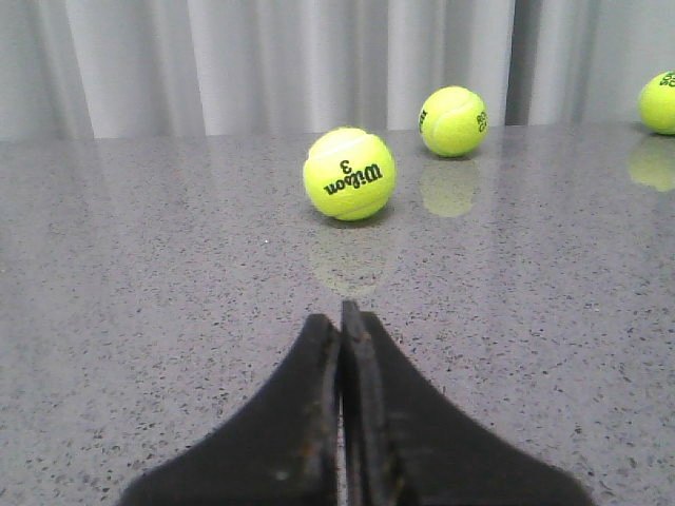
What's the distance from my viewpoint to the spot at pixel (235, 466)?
Maybe 0.063 meters.
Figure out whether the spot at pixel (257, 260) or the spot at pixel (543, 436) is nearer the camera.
Pretty sure it's the spot at pixel (543, 436).
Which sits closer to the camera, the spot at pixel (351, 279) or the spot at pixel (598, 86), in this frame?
Should be the spot at pixel (351, 279).
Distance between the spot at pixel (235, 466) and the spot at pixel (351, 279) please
About 0.245 meters, straight-line.
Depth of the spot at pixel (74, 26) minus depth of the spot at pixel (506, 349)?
About 0.360 meters further away.
